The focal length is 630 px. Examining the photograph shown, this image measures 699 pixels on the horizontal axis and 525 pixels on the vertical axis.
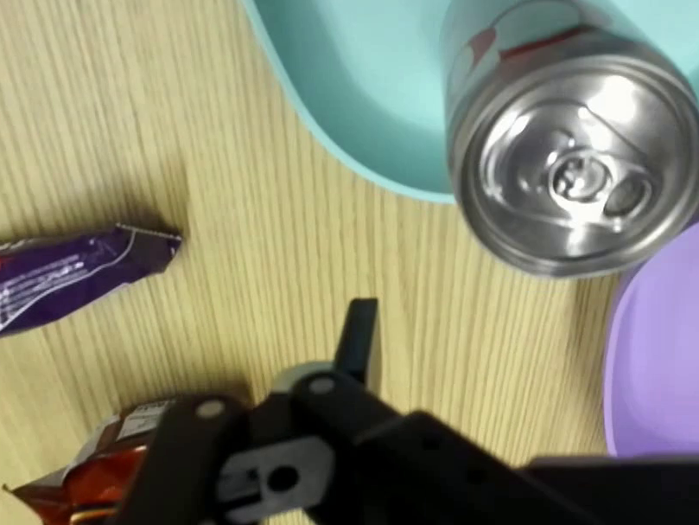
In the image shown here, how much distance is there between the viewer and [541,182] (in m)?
0.131

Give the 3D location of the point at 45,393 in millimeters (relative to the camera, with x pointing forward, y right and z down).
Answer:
(346, -153, 67)

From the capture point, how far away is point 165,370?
332mm

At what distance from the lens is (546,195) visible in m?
0.132

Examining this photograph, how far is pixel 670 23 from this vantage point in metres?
0.212

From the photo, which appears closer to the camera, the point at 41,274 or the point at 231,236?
the point at 41,274

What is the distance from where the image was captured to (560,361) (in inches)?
12.01

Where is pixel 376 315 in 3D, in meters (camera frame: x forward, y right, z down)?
(0.147, 0.006, 0.012)

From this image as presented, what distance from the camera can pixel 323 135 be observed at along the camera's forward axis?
0.739ft

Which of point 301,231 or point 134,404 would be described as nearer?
point 301,231

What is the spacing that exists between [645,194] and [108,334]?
0.876 feet

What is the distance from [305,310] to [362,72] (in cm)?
11.8

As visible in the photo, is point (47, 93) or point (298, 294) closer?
point (47, 93)

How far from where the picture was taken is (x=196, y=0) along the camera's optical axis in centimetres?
23.0

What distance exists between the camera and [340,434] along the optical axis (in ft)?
0.339

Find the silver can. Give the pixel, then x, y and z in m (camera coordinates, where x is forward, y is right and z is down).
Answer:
(576,169), at (0.127, 0.047, -0.020)

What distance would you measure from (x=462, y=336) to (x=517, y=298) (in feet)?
0.111

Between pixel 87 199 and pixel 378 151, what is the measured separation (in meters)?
0.128

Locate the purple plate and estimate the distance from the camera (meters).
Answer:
(676, 360), 0.296 meters
